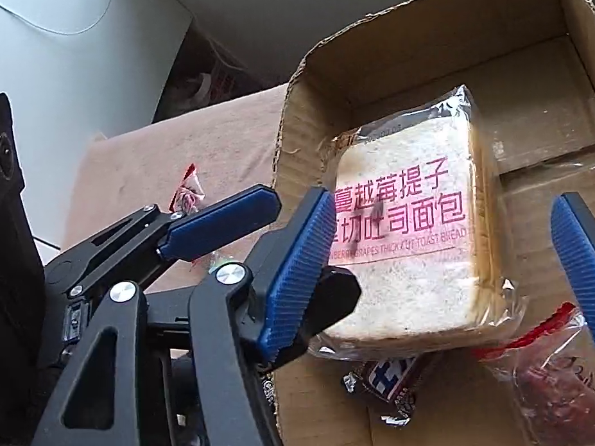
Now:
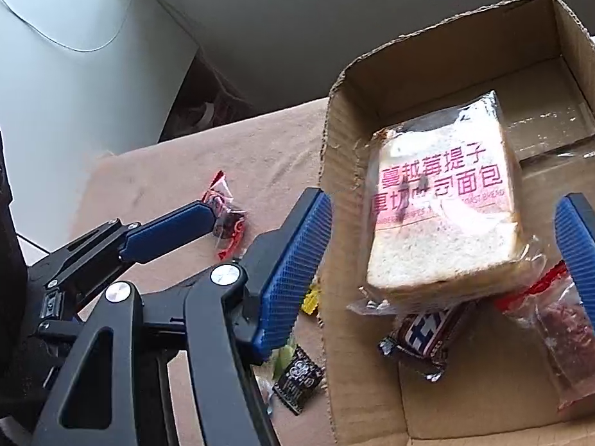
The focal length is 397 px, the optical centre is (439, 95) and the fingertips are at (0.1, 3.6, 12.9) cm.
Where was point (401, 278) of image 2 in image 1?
[350, 328]
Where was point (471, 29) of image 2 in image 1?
[454, 4]
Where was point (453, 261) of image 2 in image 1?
[404, 315]
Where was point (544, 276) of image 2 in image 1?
[526, 333]
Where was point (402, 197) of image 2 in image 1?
[353, 227]
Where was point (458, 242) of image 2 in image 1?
[411, 291]
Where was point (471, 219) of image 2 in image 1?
[427, 264]
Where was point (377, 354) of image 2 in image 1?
[341, 391]
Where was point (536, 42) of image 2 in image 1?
[535, 17]
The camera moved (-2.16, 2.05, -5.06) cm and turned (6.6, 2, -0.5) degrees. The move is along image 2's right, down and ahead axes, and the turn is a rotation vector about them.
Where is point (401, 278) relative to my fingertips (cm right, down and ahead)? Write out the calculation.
Same point in image 1: (350, 328)
Lens distortion: too large to triangulate
Depth by eye ≈ 17.9 cm
Right of the camera ≈ -1.9 cm
Down from the camera ≈ 9.0 cm
From the fingertips = (right, down, depth) - fingertips = (-1.9, 9.0, 17.9) - (0.1, 3.6, 12.9) = (-2.0, 5.4, 5.0) cm
Would closing now pinch that exact spot? no
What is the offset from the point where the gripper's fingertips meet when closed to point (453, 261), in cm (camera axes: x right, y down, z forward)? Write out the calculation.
Same point in image 1: (404, 315)
Lens distortion: too large to triangulate
Depth by eye ≈ 17.4 cm
Right of the camera ≈ 0.6 cm
Down from the camera ≈ 7.8 cm
From the fingertips = (right, down, depth) - fingertips = (0.6, 7.8, 17.4) - (0.1, 3.6, 12.9) = (0.5, 4.2, 4.5) cm
Would closing now pinch that exact spot? no
